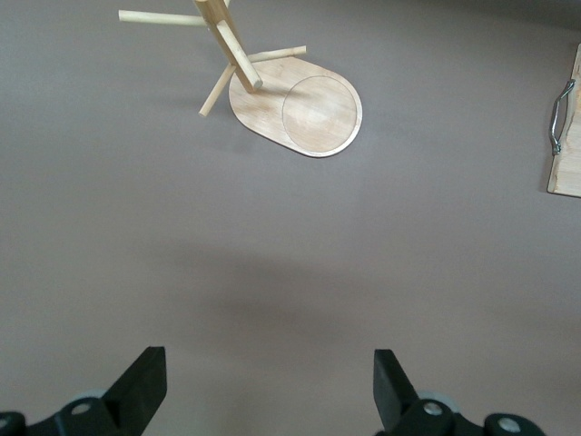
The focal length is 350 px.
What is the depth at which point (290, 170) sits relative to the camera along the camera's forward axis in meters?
0.578

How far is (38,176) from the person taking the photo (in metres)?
0.587

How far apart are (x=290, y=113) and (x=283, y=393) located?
48.1 cm

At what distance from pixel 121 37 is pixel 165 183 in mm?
242

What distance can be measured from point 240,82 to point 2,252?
0.501 m

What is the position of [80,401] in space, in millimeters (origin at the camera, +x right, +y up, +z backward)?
(-64, -54, -105)

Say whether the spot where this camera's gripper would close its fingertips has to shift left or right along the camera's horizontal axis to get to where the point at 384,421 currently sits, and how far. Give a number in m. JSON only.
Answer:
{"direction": "right", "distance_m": 0.044}

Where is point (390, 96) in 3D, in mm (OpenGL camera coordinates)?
(156, 201, -563)

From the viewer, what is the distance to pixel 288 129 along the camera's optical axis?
1.865 ft

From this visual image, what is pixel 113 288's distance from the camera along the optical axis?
0.604 meters

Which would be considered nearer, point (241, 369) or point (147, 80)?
point (147, 80)

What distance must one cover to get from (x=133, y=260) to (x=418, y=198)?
48.9 centimetres

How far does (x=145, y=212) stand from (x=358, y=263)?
1.205ft

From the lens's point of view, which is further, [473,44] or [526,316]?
[526,316]

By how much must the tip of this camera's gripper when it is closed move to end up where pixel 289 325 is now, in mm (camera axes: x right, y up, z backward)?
(3, -116, -440)

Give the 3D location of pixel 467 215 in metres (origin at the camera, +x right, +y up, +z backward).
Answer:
(0.287, 0.010, -0.579)

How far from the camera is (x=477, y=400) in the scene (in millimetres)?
611

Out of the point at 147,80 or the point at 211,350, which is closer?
the point at 147,80

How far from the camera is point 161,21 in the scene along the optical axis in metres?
0.327

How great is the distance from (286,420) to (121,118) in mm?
591

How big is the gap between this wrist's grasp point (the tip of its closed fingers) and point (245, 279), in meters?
0.441

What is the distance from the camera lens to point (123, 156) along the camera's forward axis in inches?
22.87

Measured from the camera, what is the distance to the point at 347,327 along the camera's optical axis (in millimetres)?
602

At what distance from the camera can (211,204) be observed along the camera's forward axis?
23.08 inches

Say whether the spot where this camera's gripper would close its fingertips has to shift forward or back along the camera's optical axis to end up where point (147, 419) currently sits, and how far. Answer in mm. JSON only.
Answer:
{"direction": "back", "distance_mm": 35}
